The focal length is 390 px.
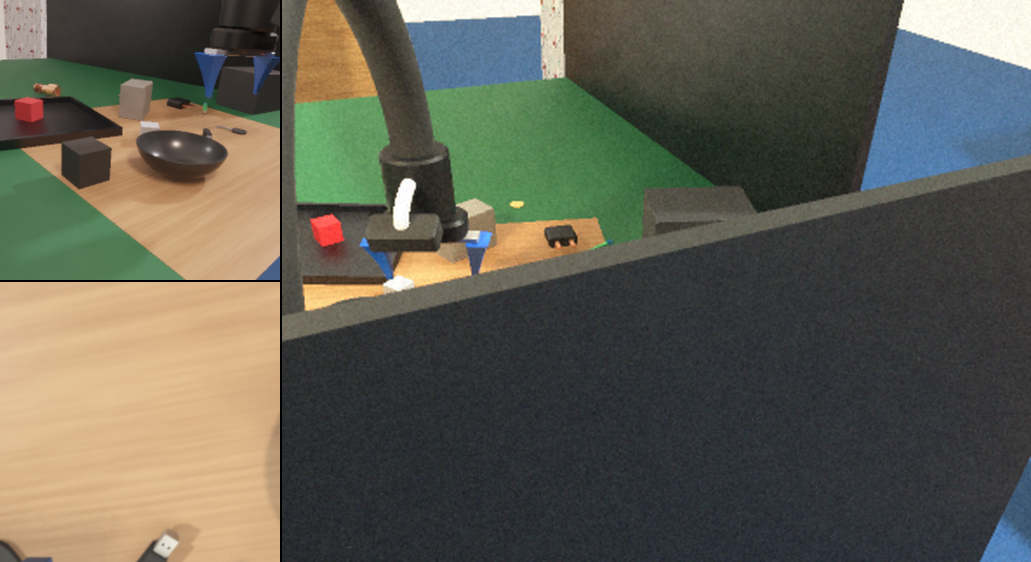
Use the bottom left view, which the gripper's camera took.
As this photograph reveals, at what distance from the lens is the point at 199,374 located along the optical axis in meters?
0.175

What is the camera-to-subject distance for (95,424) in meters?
0.193

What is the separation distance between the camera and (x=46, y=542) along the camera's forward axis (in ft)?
0.722

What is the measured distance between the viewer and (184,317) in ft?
0.555

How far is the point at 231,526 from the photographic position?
19.6cm

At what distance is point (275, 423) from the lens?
0.175m

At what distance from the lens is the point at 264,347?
0.544ft

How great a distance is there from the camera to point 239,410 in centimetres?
17.7

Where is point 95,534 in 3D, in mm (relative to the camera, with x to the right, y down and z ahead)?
(-23, 60, 213)

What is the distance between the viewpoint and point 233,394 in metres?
0.175
